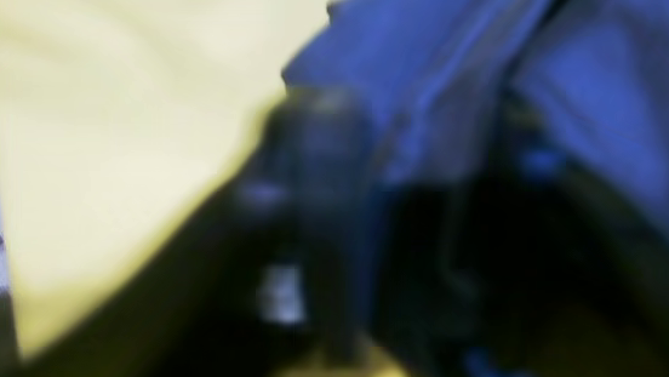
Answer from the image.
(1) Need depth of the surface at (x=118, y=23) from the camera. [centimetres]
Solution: 20.1
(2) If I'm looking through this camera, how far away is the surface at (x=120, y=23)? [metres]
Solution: 0.201
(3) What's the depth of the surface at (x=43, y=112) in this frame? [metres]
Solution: 0.207
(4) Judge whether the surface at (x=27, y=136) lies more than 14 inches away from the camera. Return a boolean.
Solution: False
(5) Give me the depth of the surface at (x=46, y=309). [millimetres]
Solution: 204
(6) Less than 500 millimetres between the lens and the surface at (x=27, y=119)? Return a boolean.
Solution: True
